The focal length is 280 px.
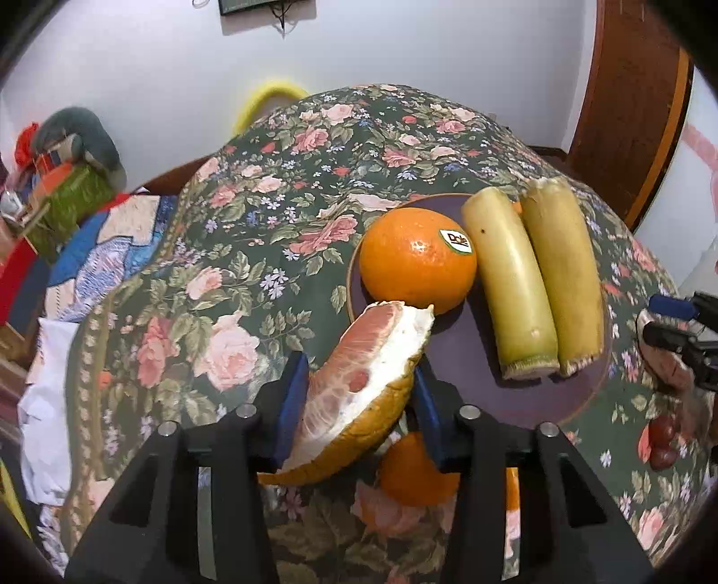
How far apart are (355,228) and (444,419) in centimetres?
17.4

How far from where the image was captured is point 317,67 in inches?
37.73

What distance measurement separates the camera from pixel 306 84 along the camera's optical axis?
1014 mm

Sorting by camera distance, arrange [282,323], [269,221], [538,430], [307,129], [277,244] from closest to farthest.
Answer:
[538,430], [282,323], [277,244], [269,221], [307,129]

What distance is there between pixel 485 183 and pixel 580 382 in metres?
0.24

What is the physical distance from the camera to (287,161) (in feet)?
1.26

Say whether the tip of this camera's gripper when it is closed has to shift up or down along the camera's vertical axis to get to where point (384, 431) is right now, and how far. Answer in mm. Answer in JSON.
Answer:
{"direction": "down", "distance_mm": 18}

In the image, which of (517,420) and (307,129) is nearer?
(517,420)

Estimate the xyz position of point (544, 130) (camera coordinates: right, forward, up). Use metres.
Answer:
(1.385, 1.471, 1.197)

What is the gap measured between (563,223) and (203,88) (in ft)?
4.63

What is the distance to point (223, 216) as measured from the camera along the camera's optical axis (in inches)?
12.30

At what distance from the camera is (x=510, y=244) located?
13.1 cm

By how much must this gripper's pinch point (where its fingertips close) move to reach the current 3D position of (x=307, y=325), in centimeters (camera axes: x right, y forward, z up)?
(-3.1, 3.3, 1.3)

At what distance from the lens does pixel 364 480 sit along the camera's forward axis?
109 mm

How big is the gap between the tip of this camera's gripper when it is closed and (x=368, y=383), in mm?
35

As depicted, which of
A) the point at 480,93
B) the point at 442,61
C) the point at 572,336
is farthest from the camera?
the point at 480,93

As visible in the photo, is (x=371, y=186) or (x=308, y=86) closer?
(x=371, y=186)

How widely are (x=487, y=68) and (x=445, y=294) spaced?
1724 mm

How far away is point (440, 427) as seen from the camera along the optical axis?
7.2cm

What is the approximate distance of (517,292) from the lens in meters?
0.12

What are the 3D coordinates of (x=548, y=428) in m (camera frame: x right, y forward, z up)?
(0.057, 0.061, -0.042)

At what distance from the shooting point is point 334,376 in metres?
0.10

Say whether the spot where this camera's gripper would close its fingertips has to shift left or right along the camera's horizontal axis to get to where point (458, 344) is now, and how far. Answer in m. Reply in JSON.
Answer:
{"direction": "right", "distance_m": 0.059}

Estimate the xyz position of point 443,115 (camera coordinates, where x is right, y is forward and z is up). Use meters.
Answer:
(0.163, 0.446, 0.341)

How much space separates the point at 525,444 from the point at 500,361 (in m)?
0.08

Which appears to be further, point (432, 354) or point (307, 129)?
point (307, 129)

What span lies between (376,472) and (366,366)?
0.197ft
